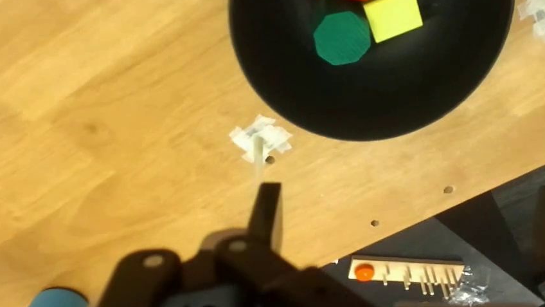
How far should the jaws open to grab the green block located at (343, 30)?
approximately 3.7 centimeters
Report the depth value at the green block located at (343, 30).
approximately 31.4 centimeters
what depth is the black bowl at
approximately 35.4 centimeters
